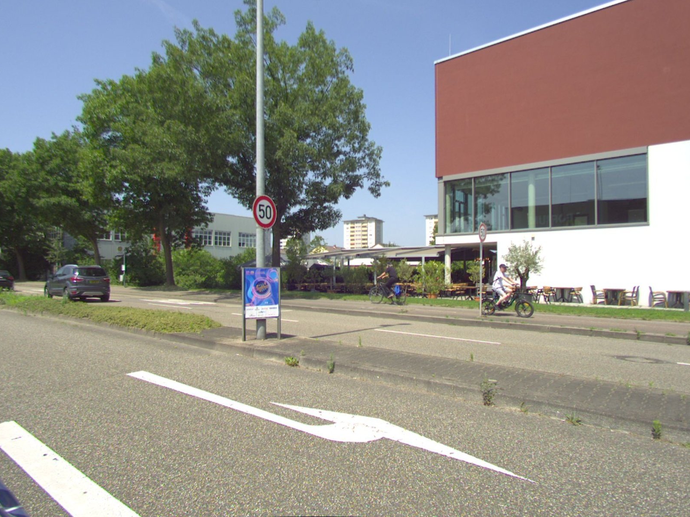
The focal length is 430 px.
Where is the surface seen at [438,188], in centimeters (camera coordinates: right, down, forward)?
(573, -418, 2694)

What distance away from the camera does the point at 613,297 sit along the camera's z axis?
69.8 ft

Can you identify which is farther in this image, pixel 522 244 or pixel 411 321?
pixel 522 244

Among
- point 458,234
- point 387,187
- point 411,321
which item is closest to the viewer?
point 411,321

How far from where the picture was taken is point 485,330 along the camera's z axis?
1233 centimetres

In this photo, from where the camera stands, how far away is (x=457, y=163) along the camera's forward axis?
26.1 metres

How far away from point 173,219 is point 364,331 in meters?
23.6

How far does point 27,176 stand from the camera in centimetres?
3374

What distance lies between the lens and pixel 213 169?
1961cm

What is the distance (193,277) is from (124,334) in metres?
34.4

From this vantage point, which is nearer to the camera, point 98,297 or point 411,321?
point 411,321

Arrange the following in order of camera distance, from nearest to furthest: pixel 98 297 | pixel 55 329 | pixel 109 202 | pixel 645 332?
pixel 55 329 < pixel 645 332 < pixel 98 297 < pixel 109 202

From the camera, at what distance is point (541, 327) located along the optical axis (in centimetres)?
1241

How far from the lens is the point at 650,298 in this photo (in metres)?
20.4

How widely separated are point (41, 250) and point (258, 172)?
151 feet

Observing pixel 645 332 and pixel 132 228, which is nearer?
pixel 645 332

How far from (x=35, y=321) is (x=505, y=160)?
2289 centimetres

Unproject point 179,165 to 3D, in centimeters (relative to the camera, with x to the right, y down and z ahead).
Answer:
(-756, -415, 1925)

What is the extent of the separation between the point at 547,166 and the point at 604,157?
8.15 feet

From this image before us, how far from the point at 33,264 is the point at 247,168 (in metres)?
49.1

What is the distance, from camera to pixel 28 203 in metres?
34.8

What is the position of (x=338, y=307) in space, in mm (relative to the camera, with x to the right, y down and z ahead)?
(-290, 1976, 17717)

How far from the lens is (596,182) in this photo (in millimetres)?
21787
